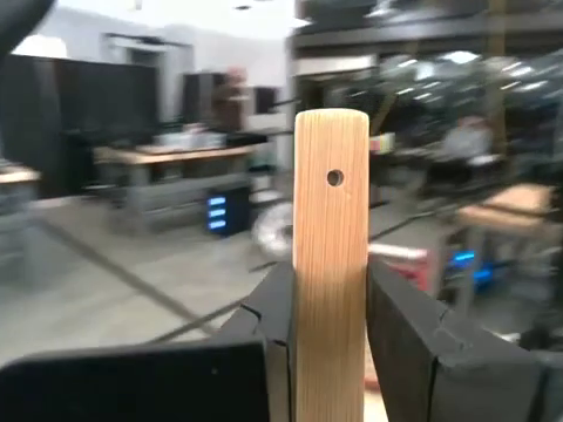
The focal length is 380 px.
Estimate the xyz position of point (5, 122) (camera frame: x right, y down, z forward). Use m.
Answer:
(-2.532, -0.814, 3.652)

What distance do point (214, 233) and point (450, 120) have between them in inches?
117.13

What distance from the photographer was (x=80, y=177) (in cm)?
408.1

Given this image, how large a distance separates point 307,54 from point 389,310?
5.736 metres

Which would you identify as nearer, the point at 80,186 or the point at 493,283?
the point at 493,283

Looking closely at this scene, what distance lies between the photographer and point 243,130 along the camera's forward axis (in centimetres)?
432.9

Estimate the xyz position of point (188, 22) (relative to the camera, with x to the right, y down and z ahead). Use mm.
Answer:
(-1071, -2180, 4481)

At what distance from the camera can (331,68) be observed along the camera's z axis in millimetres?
5101

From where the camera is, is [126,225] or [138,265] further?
[126,225]

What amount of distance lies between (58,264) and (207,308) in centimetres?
146.6

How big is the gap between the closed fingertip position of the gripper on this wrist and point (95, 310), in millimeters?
2761

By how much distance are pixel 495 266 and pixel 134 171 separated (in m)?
3.223

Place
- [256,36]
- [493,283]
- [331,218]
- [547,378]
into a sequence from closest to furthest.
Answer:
[547,378], [331,218], [493,283], [256,36]

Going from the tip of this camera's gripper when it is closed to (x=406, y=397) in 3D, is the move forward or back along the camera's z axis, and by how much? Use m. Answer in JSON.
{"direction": "back", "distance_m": 0.034}

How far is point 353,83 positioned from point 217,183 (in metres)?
2.323

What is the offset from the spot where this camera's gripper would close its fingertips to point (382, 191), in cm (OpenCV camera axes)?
(128.1, -26.7, 466.9)

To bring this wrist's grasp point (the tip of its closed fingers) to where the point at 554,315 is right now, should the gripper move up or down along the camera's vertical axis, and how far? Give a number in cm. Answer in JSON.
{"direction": "down", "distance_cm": 15.1}

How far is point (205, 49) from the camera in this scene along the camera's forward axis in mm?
4639

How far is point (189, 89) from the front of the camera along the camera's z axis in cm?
418.1

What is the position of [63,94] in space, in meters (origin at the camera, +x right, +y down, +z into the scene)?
(-2.077, -1.118, 3.775)

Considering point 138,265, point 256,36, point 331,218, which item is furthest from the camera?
point 256,36

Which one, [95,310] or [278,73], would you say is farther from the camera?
[278,73]

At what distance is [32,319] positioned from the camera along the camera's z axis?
2394mm

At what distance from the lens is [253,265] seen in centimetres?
318.4

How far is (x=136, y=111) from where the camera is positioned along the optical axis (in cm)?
416.1

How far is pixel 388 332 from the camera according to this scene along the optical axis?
0.085 m

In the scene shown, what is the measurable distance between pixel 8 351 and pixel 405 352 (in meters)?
2.600
